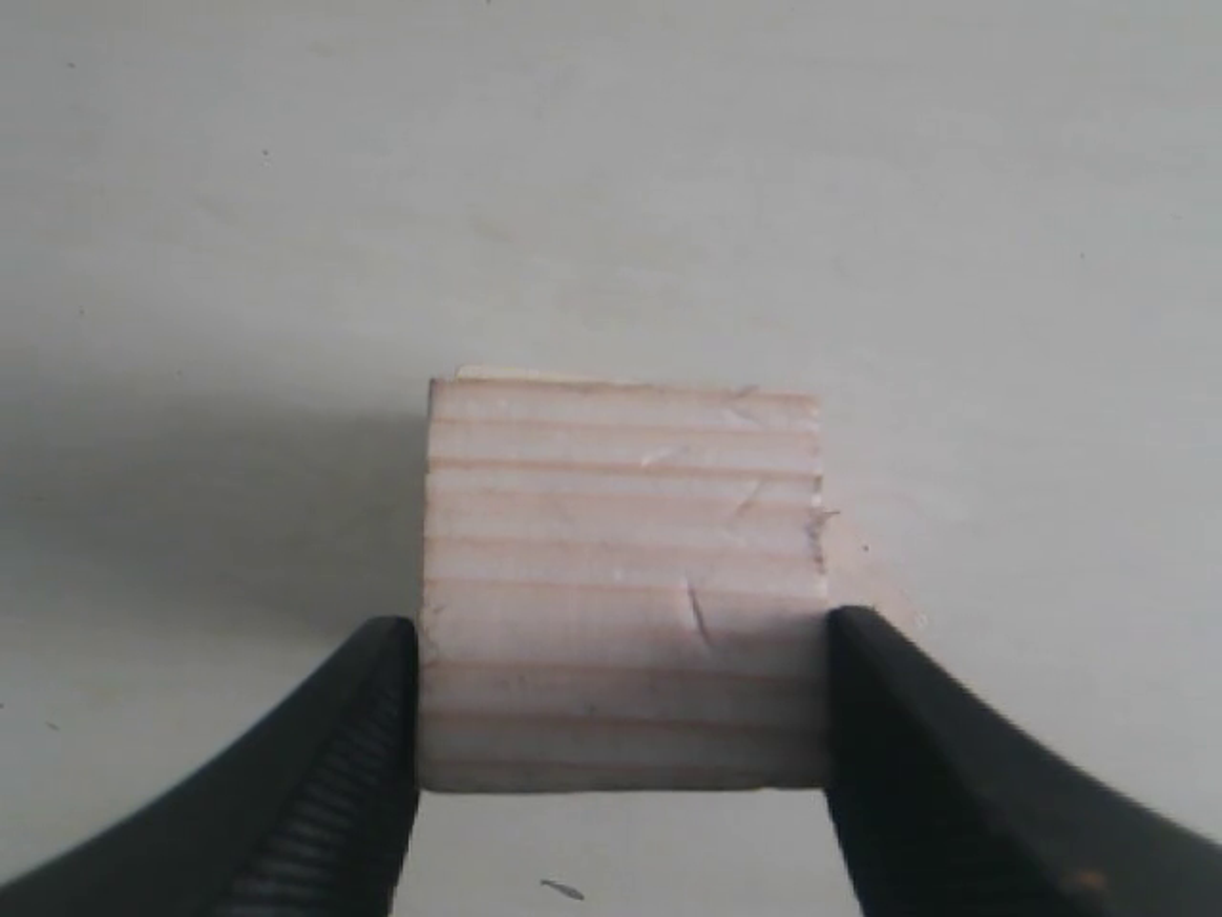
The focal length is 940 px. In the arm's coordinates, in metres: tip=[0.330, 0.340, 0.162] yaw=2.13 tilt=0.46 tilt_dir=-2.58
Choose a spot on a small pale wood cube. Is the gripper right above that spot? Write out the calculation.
Small pale wood cube: pixel (625, 583)
Where the gripper would land: (620, 686)
Gap right in the image: about 0.000 m
Gap up in the image: about 0.014 m
Image right, in the arm's axes = (cos(yaw), sin(yaw)) = (cos(2.13), sin(2.13)) = (-0.531, 0.848)
Image up, in the arm's axes = (-sin(yaw), cos(yaw)) = (-0.848, -0.531)
Move = gap right * image right + gap up * image up = 0.000 * (-0.531, 0.848) + 0.014 * (-0.848, -0.531) = (-0.012, -0.007) m
Goal = tip + move = (0.330, 0.340) + (-0.012, -0.007) = (0.318, 0.333) m
Length of the move = sqrt((-0.012)^2 + (-0.007)^2) = 0.014 m
Lined up (within 0.02 m)? 0.014 < 0.02, so yes
